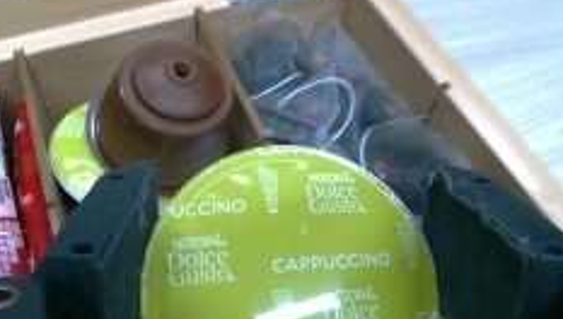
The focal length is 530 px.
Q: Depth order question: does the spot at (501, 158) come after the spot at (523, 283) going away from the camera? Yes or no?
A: Yes
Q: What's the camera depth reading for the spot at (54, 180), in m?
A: Roughly 0.168 m
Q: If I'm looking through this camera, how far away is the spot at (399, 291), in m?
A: Roughly 0.080 m
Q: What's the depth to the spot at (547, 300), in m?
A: Roughly 0.072 m
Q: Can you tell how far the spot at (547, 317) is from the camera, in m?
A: Roughly 0.073 m
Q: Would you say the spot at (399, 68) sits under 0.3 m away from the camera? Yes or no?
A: Yes
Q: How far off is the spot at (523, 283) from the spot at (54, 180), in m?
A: Roughly 0.144 m
